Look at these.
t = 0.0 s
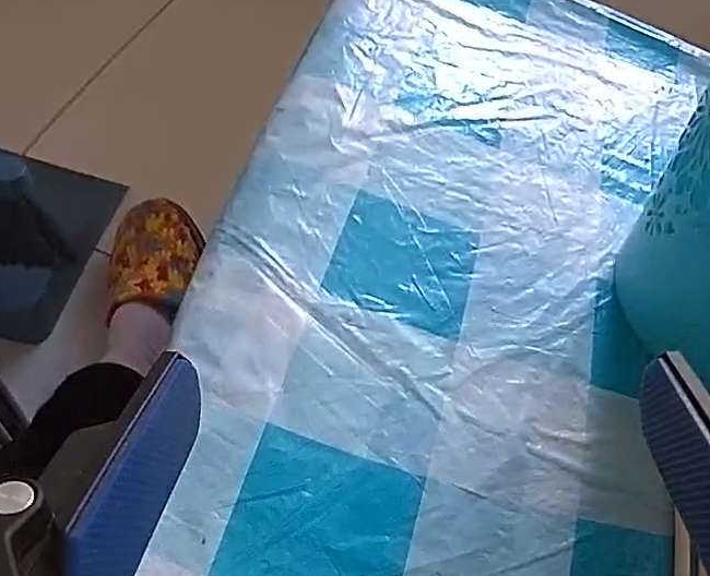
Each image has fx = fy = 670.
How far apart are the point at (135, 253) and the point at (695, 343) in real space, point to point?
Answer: approx 536 millimetres
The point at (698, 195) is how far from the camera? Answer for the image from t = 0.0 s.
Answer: I'd estimate 217 millimetres.
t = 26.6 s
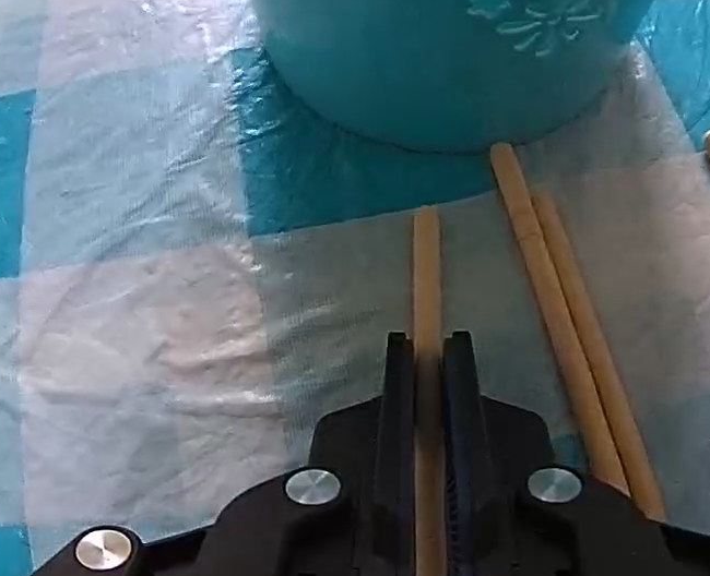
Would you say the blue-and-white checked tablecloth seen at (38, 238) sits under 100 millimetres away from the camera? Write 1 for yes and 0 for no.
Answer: 0
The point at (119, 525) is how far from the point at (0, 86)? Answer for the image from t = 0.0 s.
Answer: I'd say 962 millimetres.
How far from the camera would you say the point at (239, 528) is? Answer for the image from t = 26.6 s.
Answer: 78 millimetres or so.
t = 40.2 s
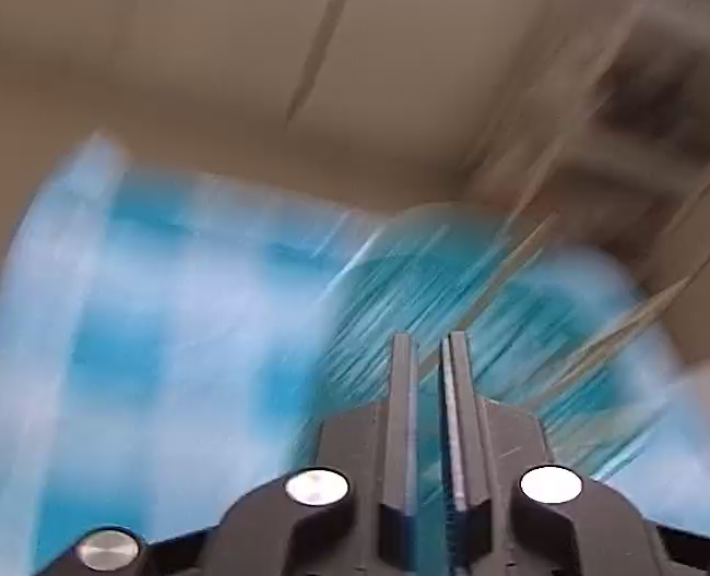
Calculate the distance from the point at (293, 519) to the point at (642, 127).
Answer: It's about 1125 millimetres.
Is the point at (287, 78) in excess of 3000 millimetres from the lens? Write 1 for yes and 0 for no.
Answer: 0
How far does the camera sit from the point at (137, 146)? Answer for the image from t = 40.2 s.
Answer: Close to 1168 millimetres.
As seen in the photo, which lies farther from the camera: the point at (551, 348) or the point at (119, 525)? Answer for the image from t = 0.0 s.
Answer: It's the point at (551, 348).
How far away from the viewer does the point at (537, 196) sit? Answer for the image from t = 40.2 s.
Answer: Its depth is about 1190 millimetres.
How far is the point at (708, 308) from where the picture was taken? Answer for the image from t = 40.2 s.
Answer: 1122 millimetres from the camera.
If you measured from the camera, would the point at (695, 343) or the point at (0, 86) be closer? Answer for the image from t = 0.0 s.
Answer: Looks like the point at (695, 343).
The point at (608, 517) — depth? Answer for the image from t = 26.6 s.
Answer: It's roughly 76 millimetres from the lens.
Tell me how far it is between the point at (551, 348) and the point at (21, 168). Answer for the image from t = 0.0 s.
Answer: I get 426 millimetres.
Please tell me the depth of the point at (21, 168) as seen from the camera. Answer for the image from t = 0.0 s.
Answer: The camera is 483 millimetres from the point at (21, 168).
